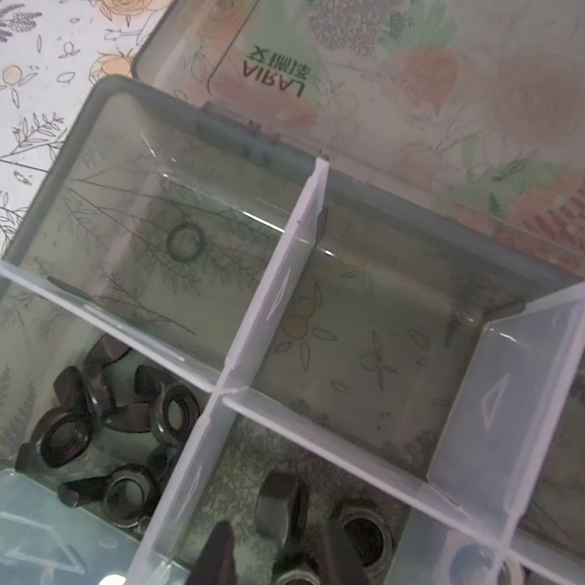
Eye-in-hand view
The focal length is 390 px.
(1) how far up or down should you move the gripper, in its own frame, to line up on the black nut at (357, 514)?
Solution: down by 26 mm
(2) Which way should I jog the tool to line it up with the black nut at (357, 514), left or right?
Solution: right
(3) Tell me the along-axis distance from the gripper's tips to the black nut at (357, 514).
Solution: 29 mm
